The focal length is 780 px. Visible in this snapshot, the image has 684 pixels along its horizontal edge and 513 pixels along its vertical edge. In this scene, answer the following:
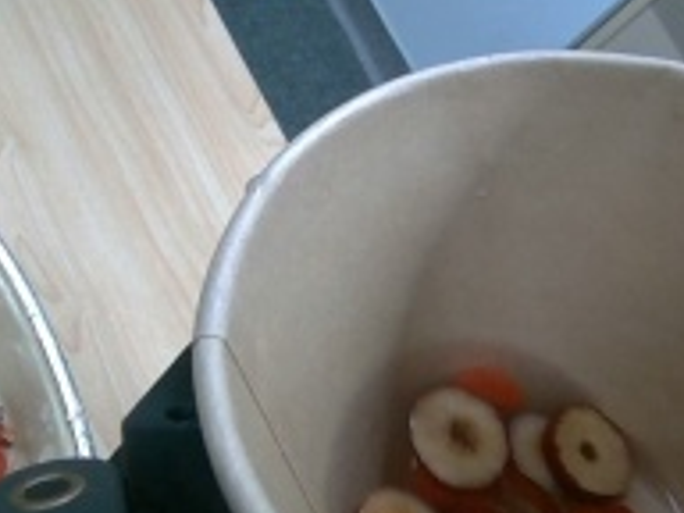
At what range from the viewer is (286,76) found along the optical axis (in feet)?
5.267

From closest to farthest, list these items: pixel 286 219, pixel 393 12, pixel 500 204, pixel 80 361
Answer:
pixel 286 219, pixel 500 204, pixel 80 361, pixel 393 12

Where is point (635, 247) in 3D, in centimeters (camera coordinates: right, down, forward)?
(4.4, -0.1, 11.0)

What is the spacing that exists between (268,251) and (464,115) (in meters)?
0.031

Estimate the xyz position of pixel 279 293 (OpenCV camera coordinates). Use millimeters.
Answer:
(-6, 4, 86)

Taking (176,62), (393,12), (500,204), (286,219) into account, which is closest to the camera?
(286,219)

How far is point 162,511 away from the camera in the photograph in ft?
0.248

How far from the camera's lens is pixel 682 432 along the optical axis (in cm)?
11.8

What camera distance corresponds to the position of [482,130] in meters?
0.099

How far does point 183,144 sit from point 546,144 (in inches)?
15.68

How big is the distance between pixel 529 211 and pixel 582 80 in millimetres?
24

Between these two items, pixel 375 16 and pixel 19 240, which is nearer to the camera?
pixel 19 240

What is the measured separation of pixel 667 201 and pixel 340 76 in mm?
1657

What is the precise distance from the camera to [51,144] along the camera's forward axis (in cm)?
42.8

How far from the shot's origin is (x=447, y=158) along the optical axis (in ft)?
0.327

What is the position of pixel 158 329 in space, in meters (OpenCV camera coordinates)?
(-0.088, 0.037, 0.406)

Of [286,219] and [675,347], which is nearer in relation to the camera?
[286,219]

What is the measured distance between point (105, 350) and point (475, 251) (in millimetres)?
300

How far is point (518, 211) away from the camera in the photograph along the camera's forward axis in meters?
0.112

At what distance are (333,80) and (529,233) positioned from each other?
1619 millimetres

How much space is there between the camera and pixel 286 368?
0.088 meters

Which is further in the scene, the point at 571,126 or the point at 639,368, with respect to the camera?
the point at 639,368

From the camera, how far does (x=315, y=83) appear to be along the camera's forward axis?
1.648 m
